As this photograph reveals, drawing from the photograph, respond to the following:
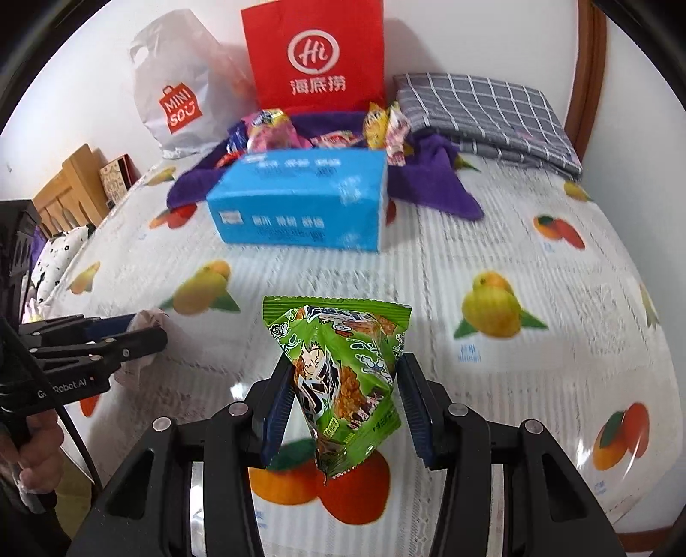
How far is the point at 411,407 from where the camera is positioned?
0.287 feet

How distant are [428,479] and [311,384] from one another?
0.10 metres

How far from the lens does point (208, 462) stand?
5.0 centimetres

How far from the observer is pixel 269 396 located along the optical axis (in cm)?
8.2

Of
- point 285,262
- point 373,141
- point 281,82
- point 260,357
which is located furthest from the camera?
point 281,82

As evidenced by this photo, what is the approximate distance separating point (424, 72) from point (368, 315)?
1.788 ft

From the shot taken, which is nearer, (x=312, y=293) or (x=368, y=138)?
(x=312, y=293)

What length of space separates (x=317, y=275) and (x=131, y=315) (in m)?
0.17

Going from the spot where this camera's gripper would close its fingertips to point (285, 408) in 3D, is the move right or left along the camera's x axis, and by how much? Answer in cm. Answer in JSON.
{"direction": "left", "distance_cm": 2.5}

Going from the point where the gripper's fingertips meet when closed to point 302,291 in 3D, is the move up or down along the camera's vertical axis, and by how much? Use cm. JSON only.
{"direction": "up", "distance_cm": 3.7}

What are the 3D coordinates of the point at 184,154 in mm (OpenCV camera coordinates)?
(-347, -290, 421)

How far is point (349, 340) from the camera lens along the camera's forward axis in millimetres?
98

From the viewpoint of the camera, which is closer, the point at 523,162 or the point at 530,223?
the point at 530,223

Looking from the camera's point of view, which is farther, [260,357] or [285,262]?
[285,262]

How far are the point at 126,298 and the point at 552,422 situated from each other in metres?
0.39

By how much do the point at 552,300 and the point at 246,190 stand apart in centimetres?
27.7

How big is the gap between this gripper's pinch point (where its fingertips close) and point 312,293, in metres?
0.08

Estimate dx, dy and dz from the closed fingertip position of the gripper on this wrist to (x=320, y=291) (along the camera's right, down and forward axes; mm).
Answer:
(-22, -37, 71)

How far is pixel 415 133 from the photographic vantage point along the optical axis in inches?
12.36

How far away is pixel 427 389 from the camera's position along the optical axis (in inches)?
3.35

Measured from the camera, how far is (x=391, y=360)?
0.11 metres

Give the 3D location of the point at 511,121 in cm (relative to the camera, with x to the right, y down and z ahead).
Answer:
(29.2, -30.6, 33.4)

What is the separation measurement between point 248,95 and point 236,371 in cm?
49.2

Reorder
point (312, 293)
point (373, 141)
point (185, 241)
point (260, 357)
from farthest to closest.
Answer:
1. point (373, 141)
2. point (185, 241)
3. point (312, 293)
4. point (260, 357)

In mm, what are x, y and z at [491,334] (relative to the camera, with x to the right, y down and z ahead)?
(102, 31, 168)

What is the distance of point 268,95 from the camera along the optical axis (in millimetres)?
359

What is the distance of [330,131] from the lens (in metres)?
0.39
